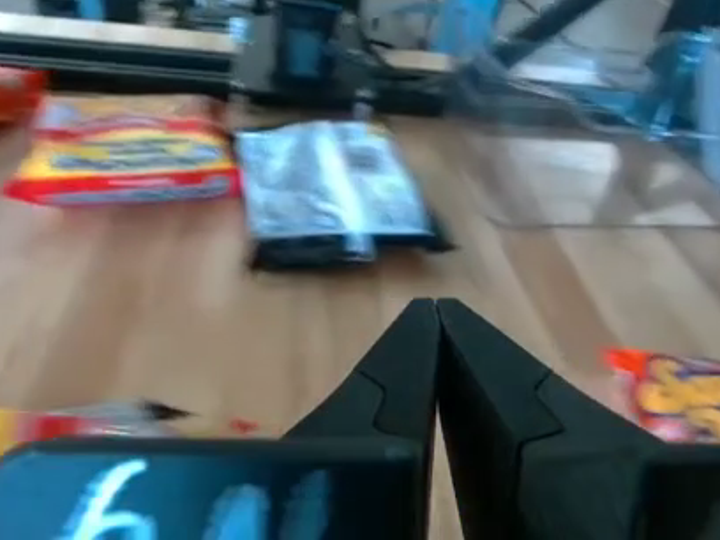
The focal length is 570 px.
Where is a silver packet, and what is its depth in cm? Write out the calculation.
Location: (341, 196)
Endpoints: (245, 203), (413, 181)
Apparent size = √((413 - 245)² + (203 - 181)²) = 169 px
Actual size ≈ 10.8 cm
Depth = focal length × actual size / apparent size = 570 × 10.8 / 169 = 36.4 cm
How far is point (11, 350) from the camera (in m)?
0.264
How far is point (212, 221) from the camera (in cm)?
36.4
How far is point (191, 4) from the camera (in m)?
2.606
